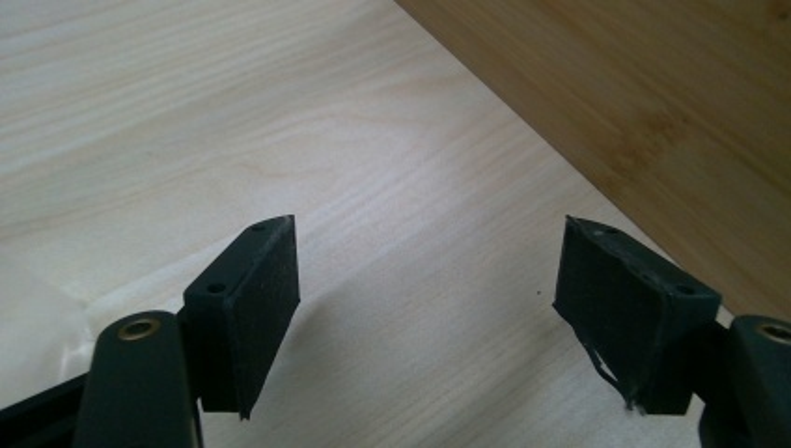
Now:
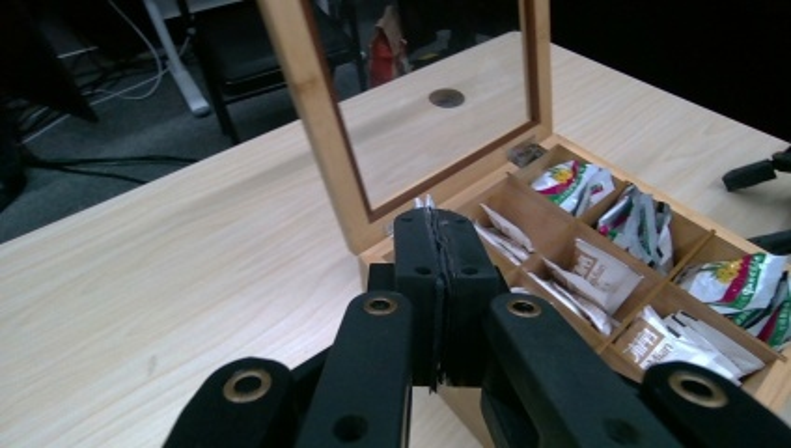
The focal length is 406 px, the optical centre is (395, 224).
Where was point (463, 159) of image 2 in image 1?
out of view
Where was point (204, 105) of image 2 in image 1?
out of view
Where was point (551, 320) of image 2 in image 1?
on the gripper
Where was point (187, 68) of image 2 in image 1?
out of view
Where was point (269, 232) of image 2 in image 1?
out of view
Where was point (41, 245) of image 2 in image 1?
out of view
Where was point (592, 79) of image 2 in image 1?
out of view
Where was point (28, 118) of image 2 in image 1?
out of view
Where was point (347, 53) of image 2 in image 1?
out of view
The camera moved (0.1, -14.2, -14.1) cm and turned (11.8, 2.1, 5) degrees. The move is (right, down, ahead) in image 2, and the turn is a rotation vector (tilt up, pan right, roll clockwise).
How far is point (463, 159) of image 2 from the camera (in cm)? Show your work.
Match in image 1: out of view, so can't triangulate
Depth by eye ≈ 33.5 cm
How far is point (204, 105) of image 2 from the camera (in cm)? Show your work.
Match in image 1: out of view, so can't triangulate
Depth by eye ≈ 166.5 cm
